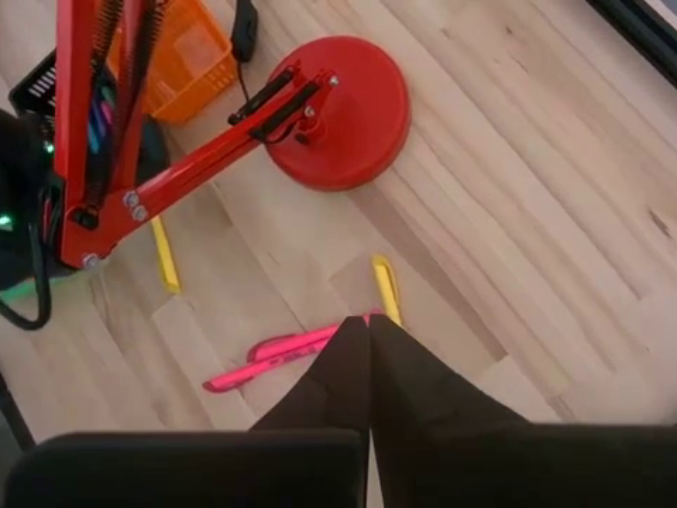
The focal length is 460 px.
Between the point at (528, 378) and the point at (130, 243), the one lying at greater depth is the point at (130, 243).
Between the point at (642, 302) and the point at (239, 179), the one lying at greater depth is the point at (239, 179).
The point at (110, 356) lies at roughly 487 millimetres from the camera.
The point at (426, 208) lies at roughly 432 millimetres from the camera.
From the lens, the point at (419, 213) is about 432 millimetres away.
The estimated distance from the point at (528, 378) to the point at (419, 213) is 174 millimetres.
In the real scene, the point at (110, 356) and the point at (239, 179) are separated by 238 millimetres, point to point.
